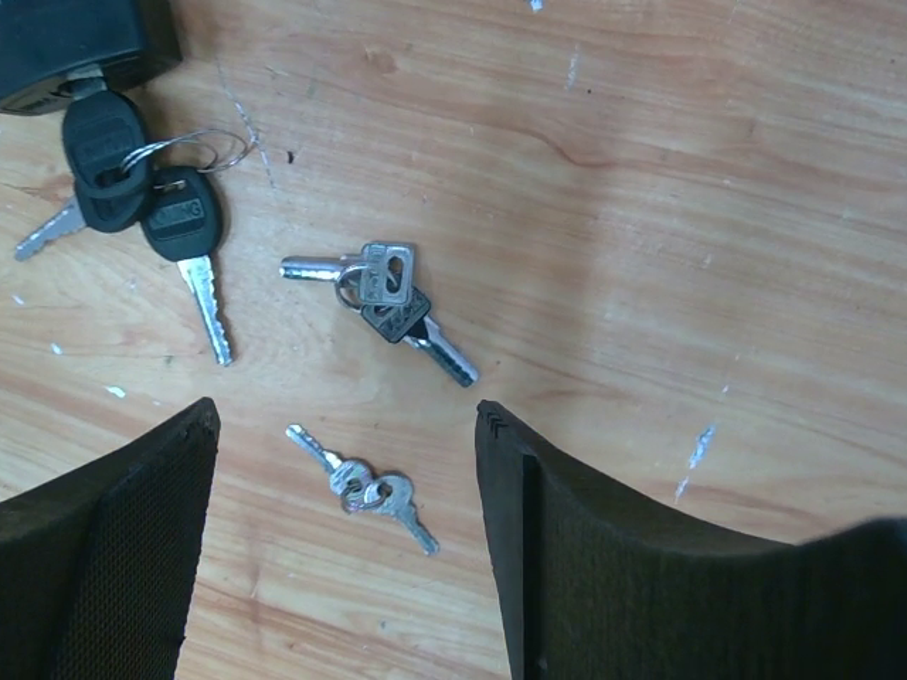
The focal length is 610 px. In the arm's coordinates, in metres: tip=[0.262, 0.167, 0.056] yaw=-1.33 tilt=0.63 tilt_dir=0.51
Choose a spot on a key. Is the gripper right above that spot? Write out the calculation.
Key: pixel (389, 489)
Going straight down, the gripper lands at: (382, 362)
Offset right in the image ≈ 0.002 m
Offset up in the image ≈ -0.045 m
Image right, in the arm's axes = (cos(yaw), sin(yaw)) = (cos(-1.33), sin(-1.33)) = (0.238, -0.971)
Image up, in the arm's axes = (-sin(yaw), cos(yaw)) = (0.971, 0.238)
Move = offset right × image right + offset up × image up = 0.002 × (0.238, -0.971) + (-0.045) × (0.971, 0.238) = (-0.043, -0.013) m
Target = tip + move = (0.262, 0.167) + (-0.043, -0.013) = (0.219, 0.154) m
Distance to move = √((-0.043)² + (-0.013)²) = 0.045 m
Lined up (within 0.02 m)? 0.045 ≥ 0.02, so no
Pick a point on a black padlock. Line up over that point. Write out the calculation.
Black padlock: pixel (54, 46)
Going straight down, the gripper lands at: (382, 362)
Offset right in the image ≈ -0.079 m
Offset up in the image ≈ 0.088 m
Image right, in the arm's axes = (cos(yaw), sin(yaw)) = (cos(-1.33), sin(-1.33)) = (0.238, -0.971)
Image up, in the arm's axes = (-sin(yaw), cos(yaw)) = (0.971, 0.238)
Move = offset right × image right + offset up × image up = -0.079 × (0.238, -0.971) + 0.088 × (0.971, 0.238) = (0.067, 0.098) m
Target = tip + move = (0.262, 0.167) + (0.067, 0.098) = (0.329, 0.265) m
Distance to move = √(0.067² + 0.098²) = 0.119 m
Lined up before the move (within 0.02 m)? 0.119 ≥ 0.02, so no
